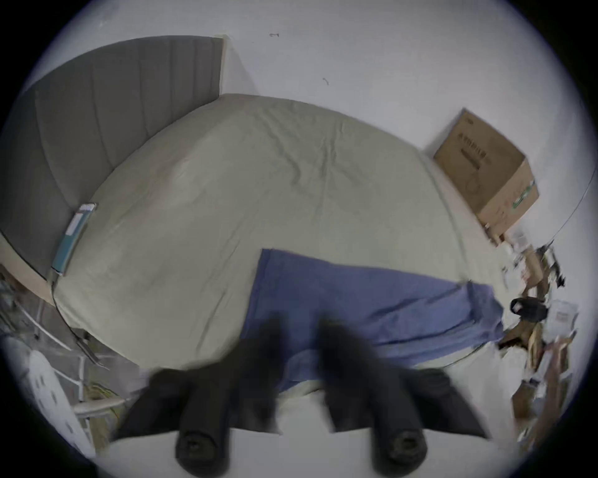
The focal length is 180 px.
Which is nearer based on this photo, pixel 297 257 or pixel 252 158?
pixel 297 257

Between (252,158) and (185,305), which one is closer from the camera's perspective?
(185,305)

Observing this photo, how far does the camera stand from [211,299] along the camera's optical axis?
7.64 inches

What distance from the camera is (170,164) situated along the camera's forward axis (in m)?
0.307

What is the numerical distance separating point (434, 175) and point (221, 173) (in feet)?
3.241

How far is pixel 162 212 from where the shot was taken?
0.790ft

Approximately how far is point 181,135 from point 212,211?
1.147 ft

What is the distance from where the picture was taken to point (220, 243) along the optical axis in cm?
23.9

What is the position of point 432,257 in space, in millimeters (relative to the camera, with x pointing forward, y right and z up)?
(345, 318, -42)

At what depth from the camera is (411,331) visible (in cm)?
22.8

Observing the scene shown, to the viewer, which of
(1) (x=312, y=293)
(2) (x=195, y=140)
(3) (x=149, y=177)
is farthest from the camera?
(2) (x=195, y=140)

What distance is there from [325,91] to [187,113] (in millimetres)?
725

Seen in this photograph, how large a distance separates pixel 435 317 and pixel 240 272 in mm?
350

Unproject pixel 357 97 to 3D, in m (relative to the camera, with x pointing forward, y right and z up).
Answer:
(0.763, 0.333, 0.818)

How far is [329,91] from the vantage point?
29.85 inches

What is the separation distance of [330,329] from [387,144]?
0.926 m

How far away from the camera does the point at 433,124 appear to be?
2.573 ft

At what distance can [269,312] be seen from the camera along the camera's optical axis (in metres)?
0.205

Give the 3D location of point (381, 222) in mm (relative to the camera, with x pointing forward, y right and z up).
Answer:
(355, 176, 37)

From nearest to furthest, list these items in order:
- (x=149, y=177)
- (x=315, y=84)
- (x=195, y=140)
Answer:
(x=149, y=177)
(x=195, y=140)
(x=315, y=84)

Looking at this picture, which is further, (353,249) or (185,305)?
(353,249)

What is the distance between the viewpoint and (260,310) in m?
0.204

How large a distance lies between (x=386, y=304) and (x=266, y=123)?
0.613 m
